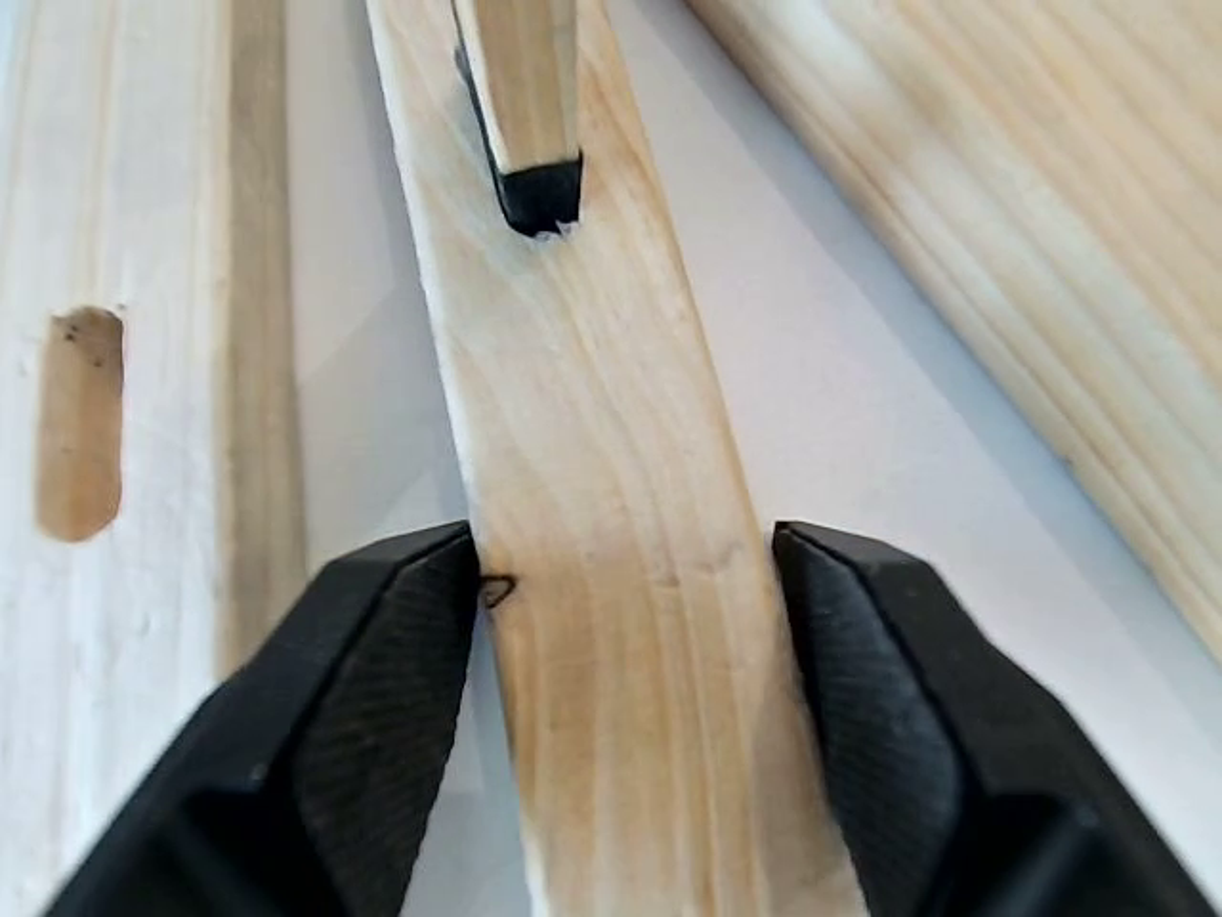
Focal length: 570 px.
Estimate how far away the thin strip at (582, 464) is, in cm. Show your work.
Real span ≈ 4.2 cm
Endpoints: (465, 486), (732, 437)
Span in pixels = sqrt((732 - 465)^2 + (486 - 437)^2) = 271 px
Distance from the camera = focal length * real span / span in pixels = 570 * 4.2 / 271 = 8.8 cm
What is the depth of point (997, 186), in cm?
9.6
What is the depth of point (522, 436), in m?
0.089
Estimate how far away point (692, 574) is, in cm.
8.3
